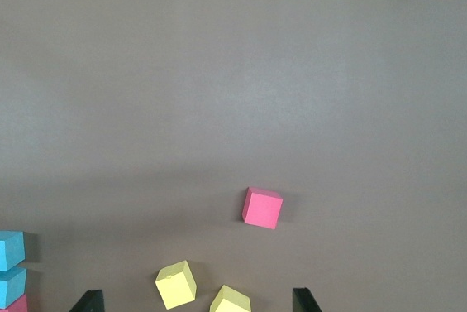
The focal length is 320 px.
On which side, left or right, of the fingers is the loose pinkish-red cube seen at x=262, y=208? -> right
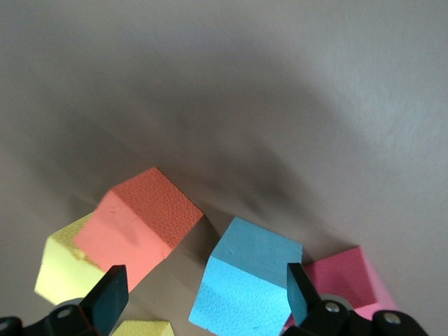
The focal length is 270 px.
On which side, left or right, of the fingers is the light blue block seen at x=245, y=285? -> right
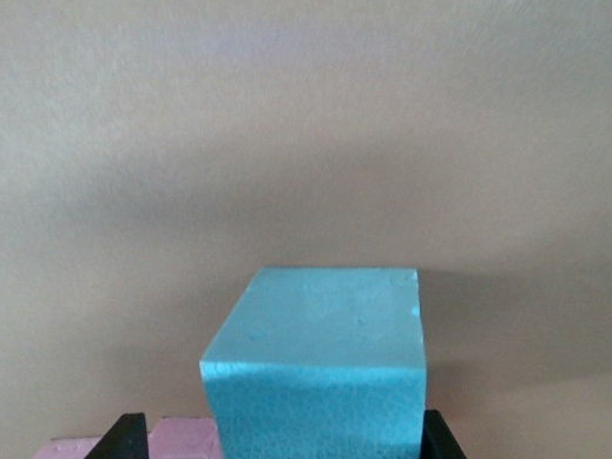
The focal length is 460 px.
On which side, left or right, of the fingers is the light blue block seen at x=317, y=367? -> right
